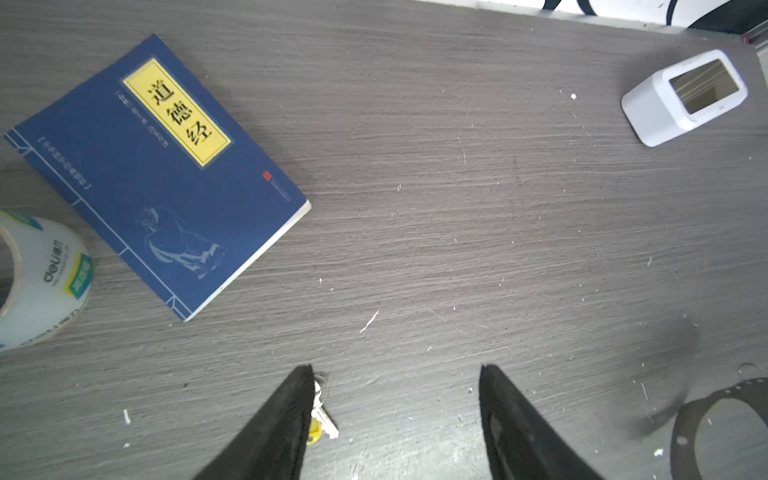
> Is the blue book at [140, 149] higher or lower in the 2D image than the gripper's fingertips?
higher
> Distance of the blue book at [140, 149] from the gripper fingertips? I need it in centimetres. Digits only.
26.1
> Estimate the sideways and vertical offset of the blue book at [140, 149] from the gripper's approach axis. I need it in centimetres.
left by 20.1, up by 4.5
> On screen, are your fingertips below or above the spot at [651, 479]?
above
